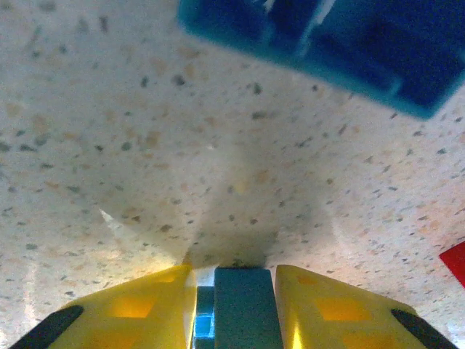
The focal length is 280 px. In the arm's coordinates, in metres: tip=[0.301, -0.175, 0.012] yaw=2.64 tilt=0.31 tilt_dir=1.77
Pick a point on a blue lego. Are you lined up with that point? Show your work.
Blue lego: at (243, 309)
Where the gripper would land: (236, 278)
Error right in the image: about 0.000 m
Error up in the image: about 0.004 m
Image right, in the arm's axes = (cos(yaw), sin(yaw)) = (cos(2.64), sin(2.64)) = (-0.877, 0.481)
Image up, in the arm's axes = (-sin(yaw), cos(yaw)) = (-0.481, -0.877)
Move = error right * image right + error up * image up = 0.000 * (-0.877, 0.481) + 0.004 * (-0.481, -0.877) = (-0.002, -0.004) m
New position = tip + move = (0.301, -0.175) + (-0.002, -0.004) = (0.299, -0.179) m
Distance to move = sqrt((-0.002)^2 + (-0.004)^2) = 0.004 m
Lined up (within 0.02 m)? 0.004 < 0.02, so yes
